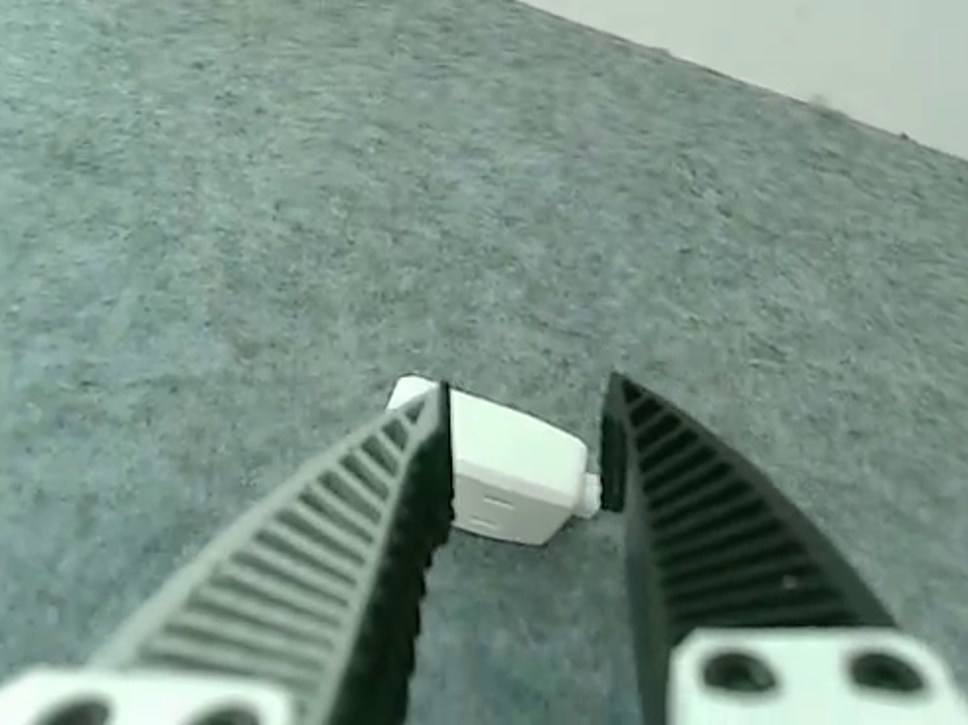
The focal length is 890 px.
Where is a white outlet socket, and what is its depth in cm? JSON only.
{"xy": [498, 473], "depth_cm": 20.5}
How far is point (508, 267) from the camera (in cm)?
29.5
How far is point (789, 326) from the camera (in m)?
0.313
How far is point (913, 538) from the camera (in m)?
0.261
